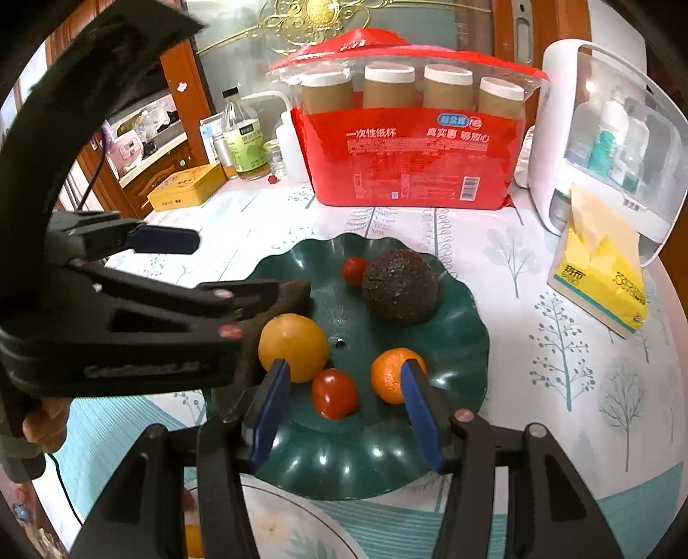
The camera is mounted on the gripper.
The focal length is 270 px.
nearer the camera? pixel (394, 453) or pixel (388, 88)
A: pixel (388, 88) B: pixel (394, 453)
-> B
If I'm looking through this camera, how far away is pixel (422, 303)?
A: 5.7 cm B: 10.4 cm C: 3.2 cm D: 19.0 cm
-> D
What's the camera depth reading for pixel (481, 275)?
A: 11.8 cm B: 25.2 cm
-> B
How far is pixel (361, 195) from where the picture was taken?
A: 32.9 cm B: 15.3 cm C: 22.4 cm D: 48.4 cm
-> A
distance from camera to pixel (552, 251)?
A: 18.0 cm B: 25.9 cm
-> B
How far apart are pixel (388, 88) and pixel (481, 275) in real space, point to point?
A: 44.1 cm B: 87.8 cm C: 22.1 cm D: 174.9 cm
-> C
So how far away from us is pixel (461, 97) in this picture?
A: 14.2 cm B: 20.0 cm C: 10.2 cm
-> B
